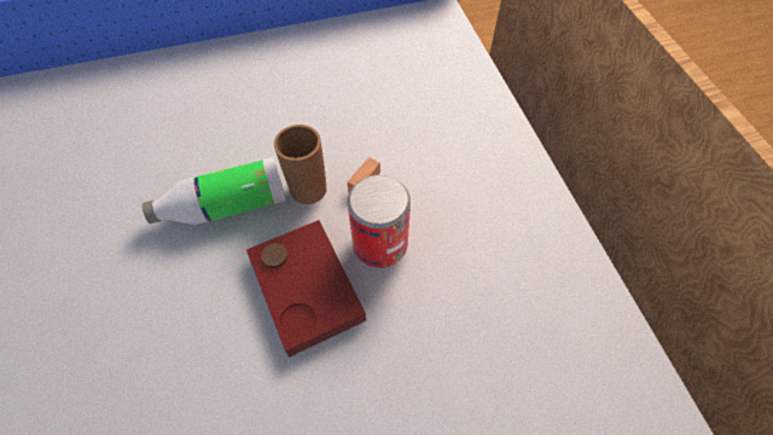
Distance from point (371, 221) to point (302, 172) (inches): 5.3 inches
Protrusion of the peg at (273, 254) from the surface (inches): 0.3 inches
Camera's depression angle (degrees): 58 degrees
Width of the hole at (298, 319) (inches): 1.7 inches
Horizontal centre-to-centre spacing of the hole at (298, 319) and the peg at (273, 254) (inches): 3.6 inches
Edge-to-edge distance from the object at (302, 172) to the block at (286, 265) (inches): 1.7 inches
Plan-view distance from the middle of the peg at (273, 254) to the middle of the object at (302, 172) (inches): 5.0 inches
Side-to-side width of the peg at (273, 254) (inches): 1.3 inches
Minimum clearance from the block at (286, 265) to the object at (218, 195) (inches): 2.0 inches
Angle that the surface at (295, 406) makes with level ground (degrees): 0 degrees
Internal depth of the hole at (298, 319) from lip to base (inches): 0.2 inches
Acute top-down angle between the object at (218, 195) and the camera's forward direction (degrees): 72 degrees
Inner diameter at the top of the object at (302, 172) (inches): 2.0 inches
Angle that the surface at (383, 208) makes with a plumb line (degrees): 90 degrees
